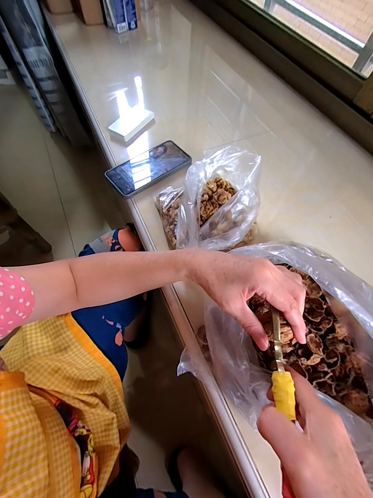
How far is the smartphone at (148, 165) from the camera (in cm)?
43.4
